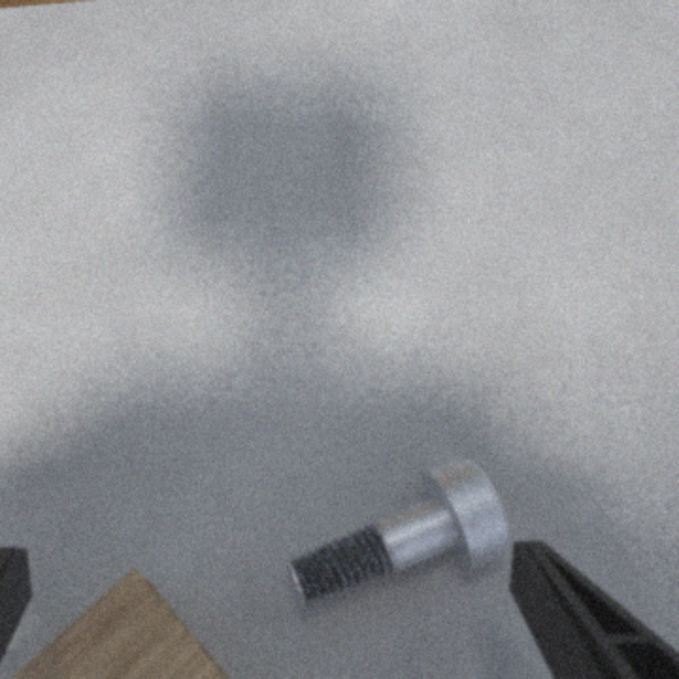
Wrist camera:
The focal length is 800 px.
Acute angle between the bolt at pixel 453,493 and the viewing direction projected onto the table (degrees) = 63 degrees
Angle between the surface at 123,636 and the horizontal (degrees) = 0 degrees
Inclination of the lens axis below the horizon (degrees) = 65 degrees
